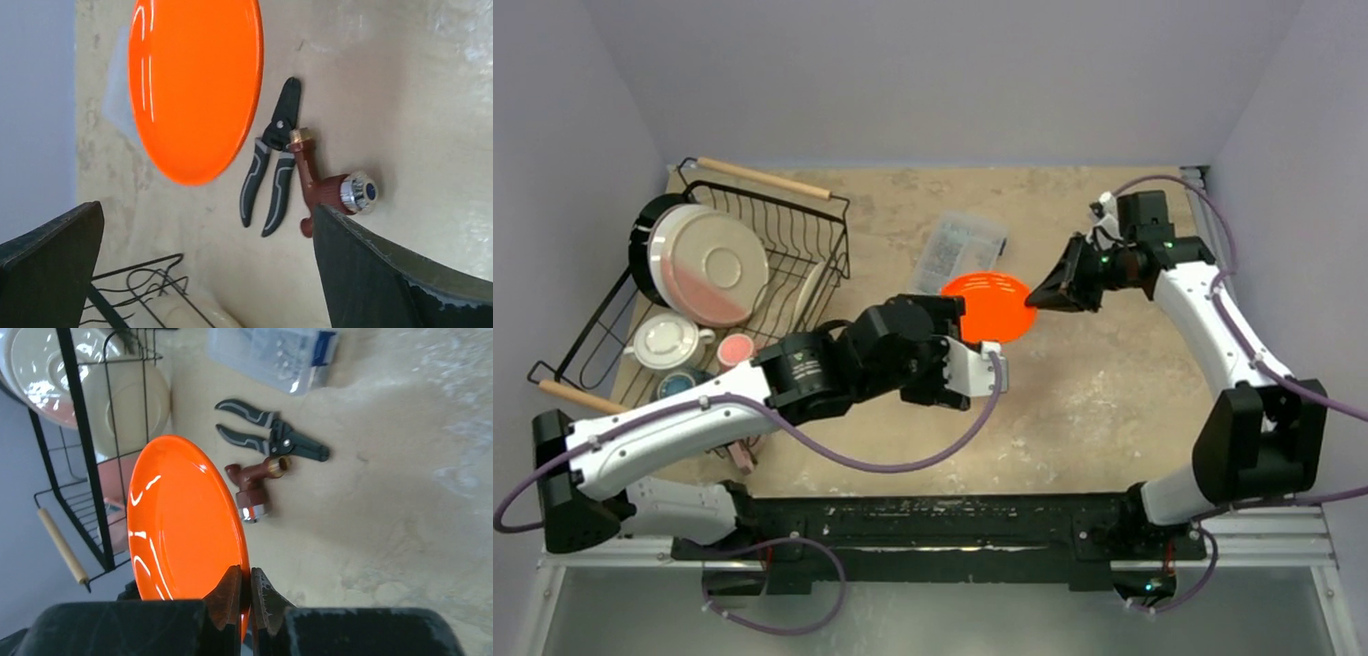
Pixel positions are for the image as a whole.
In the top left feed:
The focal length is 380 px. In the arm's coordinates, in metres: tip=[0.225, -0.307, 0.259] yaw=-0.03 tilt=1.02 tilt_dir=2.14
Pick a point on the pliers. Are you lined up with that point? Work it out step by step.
Pliers: at (280, 185)
Going straight down, the gripper lands at: (404, 164)
Gap right in the image ≈ -0.119 m
Gap up in the image ≈ -0.031 m
Image right, in the arm's axes = (cos(yaw), sin(yaw)) = (cos(-0.03), sin(-0.03)) = (1.000, -0.030)
Image up, in the arm's axes = (-sin(yaw), cos(yaw)) = (0.030, 1.000)
Move = gap right * image right + gap up * image up = -0.119 * (1.000, -0.030) + (-0.031) * (0.030, 1.000) = (-0.120, -0.027) m
Goal = tip + move = (0.225, -0.307) + (-0.120, -0.027) = (0.105, -0.334) m
Distance to move = sqrt((-0.120)^2 + (-0.027)^2) = 0.123 m
Lined up (within 0.02 m)? 0.123 >= 0.02, so no
